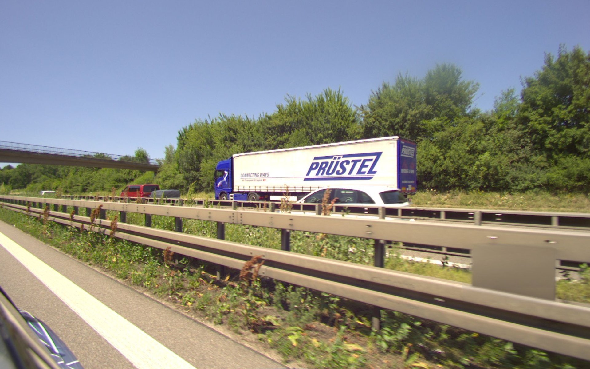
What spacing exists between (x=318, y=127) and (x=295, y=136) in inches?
108

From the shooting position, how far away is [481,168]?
22130 mm

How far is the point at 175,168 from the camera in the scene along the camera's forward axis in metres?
49.2

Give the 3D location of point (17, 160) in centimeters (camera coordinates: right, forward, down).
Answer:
(-3968, 4454, -318)

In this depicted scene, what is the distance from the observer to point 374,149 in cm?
1676

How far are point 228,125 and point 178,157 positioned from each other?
980cm

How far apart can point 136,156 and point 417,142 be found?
68400 millimetres

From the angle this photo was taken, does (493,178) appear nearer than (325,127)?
Yes

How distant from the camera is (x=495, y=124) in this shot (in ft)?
77.9

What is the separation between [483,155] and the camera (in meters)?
22.7

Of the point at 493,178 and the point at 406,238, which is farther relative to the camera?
the point at 493,178

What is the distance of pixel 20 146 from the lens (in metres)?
43.8

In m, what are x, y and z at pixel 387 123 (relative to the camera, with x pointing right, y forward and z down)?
(8.50, 26.80, -5.06)

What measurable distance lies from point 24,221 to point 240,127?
3216cm

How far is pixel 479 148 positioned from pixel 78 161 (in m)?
55.7

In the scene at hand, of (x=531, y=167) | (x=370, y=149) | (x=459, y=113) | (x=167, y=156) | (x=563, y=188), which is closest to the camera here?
(x=370, y=149)

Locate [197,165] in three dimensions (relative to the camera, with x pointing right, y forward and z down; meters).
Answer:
(-13.81, 45.56, -2.52)

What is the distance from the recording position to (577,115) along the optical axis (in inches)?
801

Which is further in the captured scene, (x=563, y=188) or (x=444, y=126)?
(x=444, y=126)

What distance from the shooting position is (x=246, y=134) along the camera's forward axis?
1714 inches

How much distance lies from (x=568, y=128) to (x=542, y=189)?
3975 millimetres

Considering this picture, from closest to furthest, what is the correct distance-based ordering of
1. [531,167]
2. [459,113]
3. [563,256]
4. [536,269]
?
1. [563,256]
2. [536,269]
3. [531,167]
4. [459,113]

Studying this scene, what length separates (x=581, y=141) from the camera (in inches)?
797
